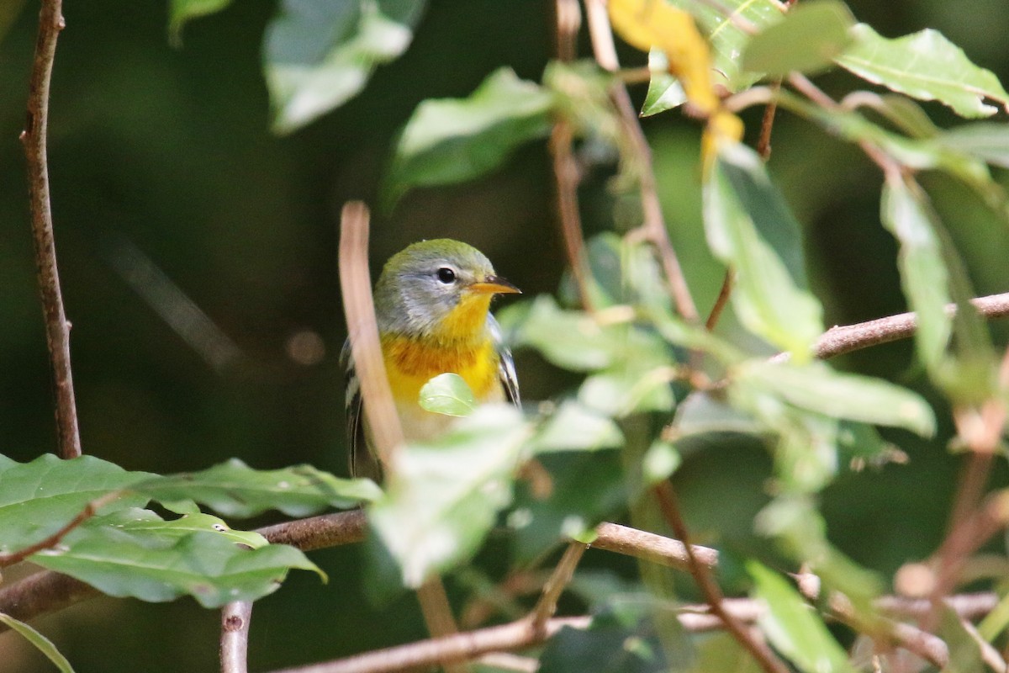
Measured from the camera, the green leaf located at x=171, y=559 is 0.458 m away.
